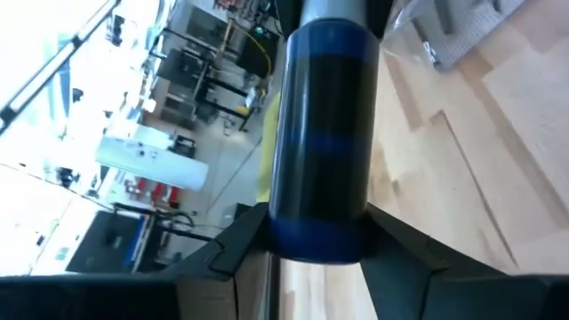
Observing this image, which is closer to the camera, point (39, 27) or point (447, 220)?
point (447, 220)

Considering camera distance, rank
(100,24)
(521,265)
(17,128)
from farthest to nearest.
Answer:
(100,24)
(17,128)
(521,265)

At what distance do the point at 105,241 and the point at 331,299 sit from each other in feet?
10.393

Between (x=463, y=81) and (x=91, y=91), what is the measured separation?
415.0 cm

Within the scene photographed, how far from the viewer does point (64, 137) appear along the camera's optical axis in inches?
131.78

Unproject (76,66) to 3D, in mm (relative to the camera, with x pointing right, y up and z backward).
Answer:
(-2506, 1145, -3381)

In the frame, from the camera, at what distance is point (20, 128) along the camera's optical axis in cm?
313.0

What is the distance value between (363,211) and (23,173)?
402.9 centimetres

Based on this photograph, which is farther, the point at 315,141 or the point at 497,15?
the point at 497,15

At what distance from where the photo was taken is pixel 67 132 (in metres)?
3.356

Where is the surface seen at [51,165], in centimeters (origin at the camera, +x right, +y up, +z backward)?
(-271.4, -3.6, -327.4)

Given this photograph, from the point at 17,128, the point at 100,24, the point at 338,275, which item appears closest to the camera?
the point at 338,275

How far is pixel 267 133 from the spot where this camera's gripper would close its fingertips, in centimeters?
50.6

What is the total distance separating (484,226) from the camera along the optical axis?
0.226 meters

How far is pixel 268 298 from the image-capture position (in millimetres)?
466

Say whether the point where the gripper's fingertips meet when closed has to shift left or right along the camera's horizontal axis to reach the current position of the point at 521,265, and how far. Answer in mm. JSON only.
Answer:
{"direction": "right", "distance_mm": 153}

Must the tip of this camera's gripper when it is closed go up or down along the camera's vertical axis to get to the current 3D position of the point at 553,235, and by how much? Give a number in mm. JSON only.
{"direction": "down", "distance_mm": 29}

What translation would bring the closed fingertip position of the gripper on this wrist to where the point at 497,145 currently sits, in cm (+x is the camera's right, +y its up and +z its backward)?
(16.6, 3.4, -12.9)

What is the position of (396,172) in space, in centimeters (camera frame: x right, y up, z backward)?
(12.5, -1.2, -33.1)

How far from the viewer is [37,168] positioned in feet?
10.537

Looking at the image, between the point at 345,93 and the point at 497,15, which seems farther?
the point at 497,15

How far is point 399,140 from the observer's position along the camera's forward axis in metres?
0.341

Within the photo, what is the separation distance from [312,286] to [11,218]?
12.623ft

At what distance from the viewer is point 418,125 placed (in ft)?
1.059

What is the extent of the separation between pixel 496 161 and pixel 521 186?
0.095 ft

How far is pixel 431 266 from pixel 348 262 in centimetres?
2.9

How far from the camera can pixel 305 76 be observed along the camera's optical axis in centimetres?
8.5
